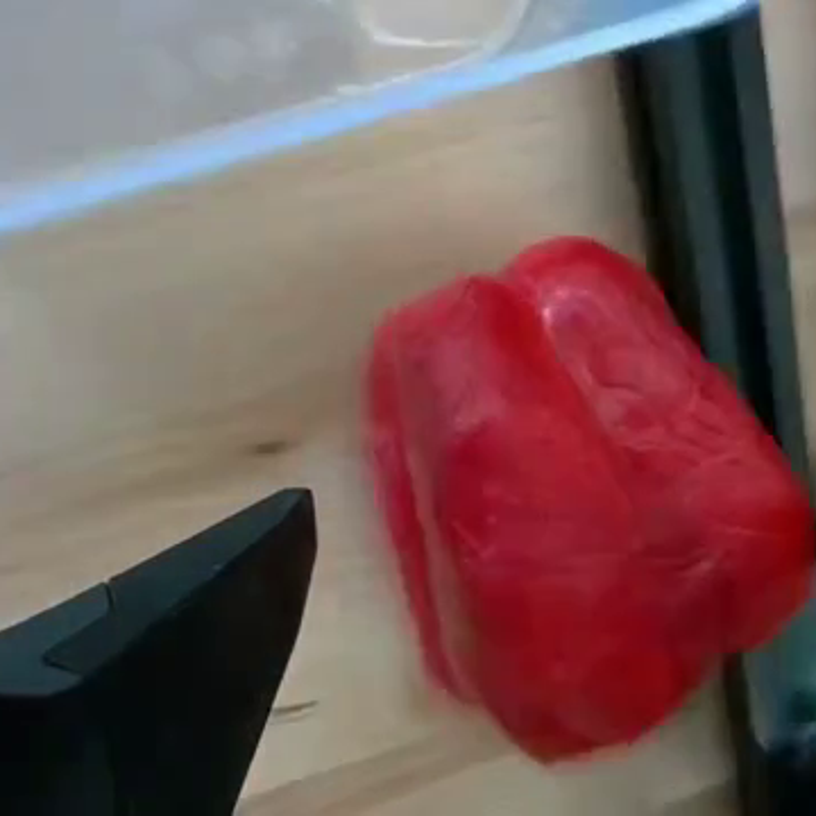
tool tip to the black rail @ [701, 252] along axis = 5.3 cm
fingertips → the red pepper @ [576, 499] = 0.7 cm
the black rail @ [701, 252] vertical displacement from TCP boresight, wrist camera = 3.3 cm up
